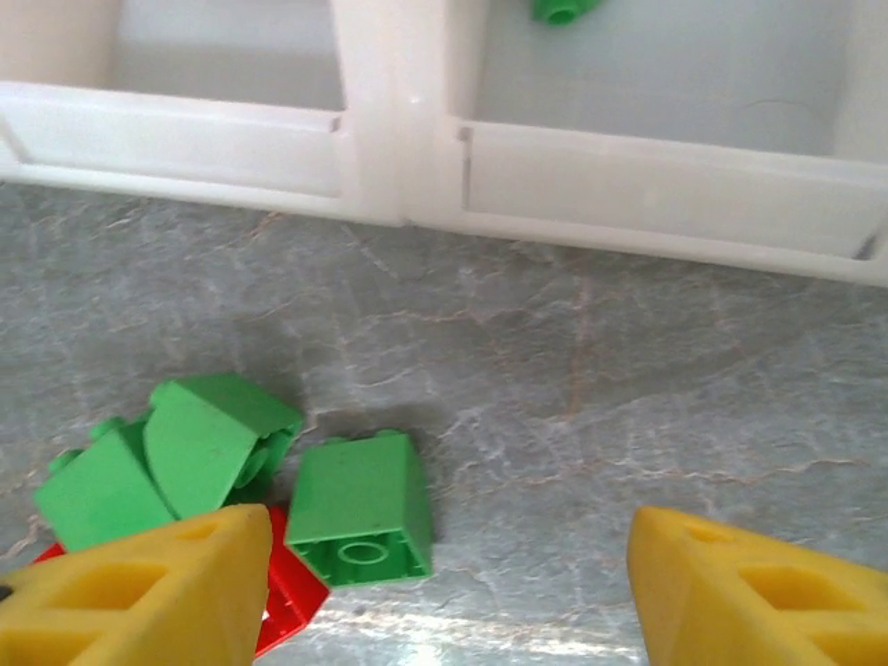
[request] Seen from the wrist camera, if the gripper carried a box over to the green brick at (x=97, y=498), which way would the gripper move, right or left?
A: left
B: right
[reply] A
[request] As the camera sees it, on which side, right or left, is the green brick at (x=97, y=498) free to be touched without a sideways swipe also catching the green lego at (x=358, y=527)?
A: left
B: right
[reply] A
